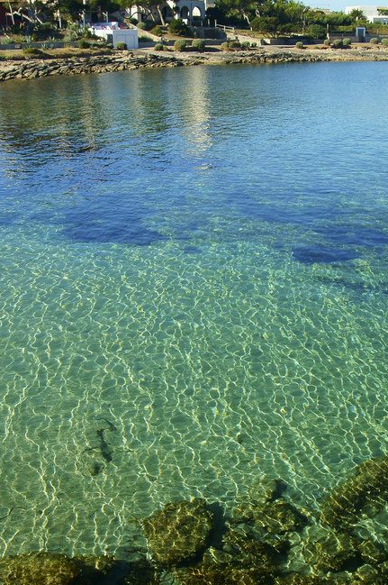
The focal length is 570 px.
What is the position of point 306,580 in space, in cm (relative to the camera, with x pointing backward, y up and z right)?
(-689, -362, 142)

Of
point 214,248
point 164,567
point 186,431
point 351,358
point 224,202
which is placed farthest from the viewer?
point 224,202

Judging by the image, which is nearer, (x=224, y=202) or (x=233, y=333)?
(x=233, y=333)

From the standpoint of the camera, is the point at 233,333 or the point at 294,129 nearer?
the point at 233,333

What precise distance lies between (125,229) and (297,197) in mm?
7079

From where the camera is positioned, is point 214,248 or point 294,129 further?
point 294,129

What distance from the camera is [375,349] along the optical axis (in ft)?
38.3

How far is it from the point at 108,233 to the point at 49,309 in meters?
5.74

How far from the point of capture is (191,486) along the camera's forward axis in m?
8.63

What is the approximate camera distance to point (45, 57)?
76553 mm

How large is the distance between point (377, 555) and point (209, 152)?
26.0m

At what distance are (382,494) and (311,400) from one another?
2.43 metres

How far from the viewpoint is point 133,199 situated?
75.0ft

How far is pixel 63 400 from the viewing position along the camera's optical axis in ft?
34.7

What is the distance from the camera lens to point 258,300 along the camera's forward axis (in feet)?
45.7

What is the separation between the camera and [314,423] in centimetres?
975

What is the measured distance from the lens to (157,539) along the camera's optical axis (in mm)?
7597

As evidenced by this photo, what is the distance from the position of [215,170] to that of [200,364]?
1695 centimetres

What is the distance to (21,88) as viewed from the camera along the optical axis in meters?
59.1

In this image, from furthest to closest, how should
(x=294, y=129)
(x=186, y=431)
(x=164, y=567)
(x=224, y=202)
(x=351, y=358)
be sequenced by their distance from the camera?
(x=294, y=129)
(x=224, y=202)
(x=351, y=358)
(x=186, y=431)
(x=164, y=567)

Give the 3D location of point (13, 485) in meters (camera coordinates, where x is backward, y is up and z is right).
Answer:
(-8.73, -2.97, -2.77)

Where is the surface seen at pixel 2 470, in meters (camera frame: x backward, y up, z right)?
(-9.03, -2.82, -3.03)

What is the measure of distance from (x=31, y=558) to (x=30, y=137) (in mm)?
32009
